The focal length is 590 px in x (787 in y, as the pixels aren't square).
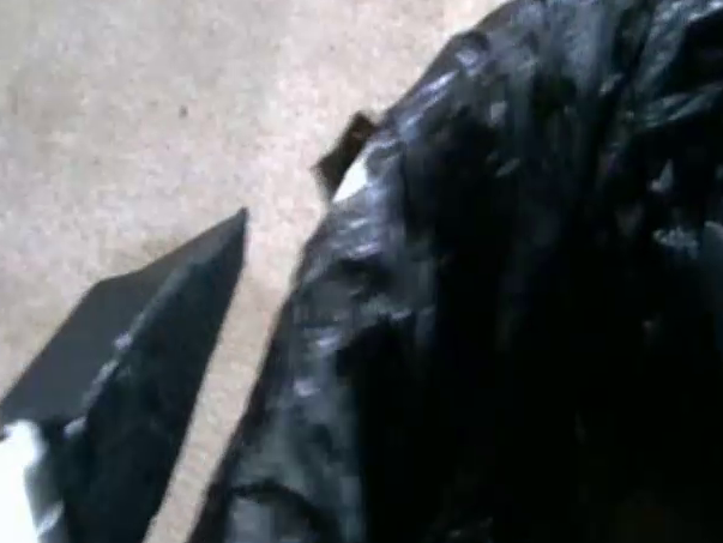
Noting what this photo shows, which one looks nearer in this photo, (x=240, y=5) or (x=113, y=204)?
(x=113, y=204)

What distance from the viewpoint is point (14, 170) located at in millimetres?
418

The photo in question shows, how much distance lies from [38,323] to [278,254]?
14.5 centimetres

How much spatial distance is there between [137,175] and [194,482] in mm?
170

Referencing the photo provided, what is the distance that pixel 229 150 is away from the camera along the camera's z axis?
444 mm

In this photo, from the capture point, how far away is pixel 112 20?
481 millimetres

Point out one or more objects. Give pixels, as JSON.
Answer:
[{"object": "crinkly black bag", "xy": [628, 125]}]

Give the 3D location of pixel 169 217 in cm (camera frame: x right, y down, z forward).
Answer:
(-12.9, -2.8, 41.7)

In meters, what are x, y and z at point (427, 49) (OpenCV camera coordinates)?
(0.059, -0.147, 0.506)

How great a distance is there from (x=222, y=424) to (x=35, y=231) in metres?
0.16

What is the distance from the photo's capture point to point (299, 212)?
1.403 feet

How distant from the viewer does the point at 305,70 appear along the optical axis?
48.2 centimetres

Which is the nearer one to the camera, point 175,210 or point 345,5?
point 175,210

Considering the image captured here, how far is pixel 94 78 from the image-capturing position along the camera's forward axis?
17.97 inches

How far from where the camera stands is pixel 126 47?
0.47 metres

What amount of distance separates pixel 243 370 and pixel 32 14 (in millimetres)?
281

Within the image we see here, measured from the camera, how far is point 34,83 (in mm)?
448
